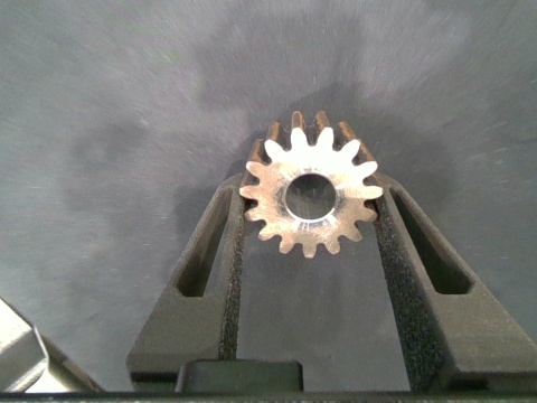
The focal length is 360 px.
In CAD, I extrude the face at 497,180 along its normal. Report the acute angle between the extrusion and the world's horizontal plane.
90°

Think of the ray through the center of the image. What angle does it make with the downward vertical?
21°

